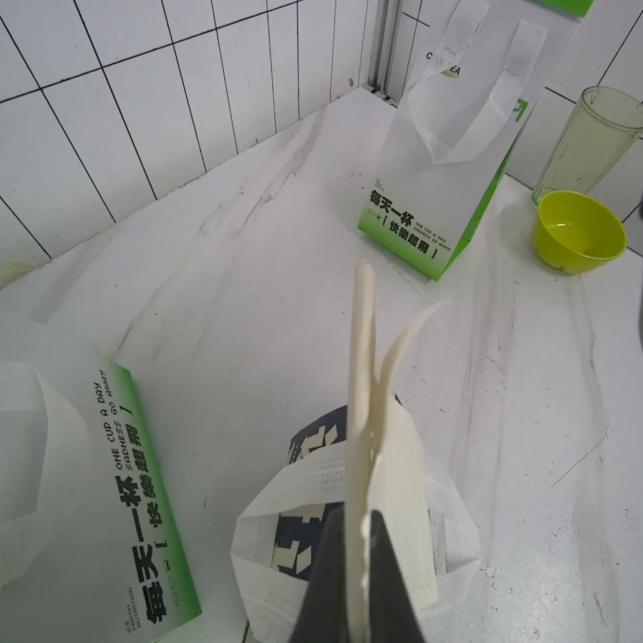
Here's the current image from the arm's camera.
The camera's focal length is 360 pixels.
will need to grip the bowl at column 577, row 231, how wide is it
Somewhere near 117 millimetres.

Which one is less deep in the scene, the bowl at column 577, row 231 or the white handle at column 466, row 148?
The closer one is the white handle.

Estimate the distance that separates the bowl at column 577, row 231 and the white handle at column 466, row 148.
Straight line: 252 millimetres.

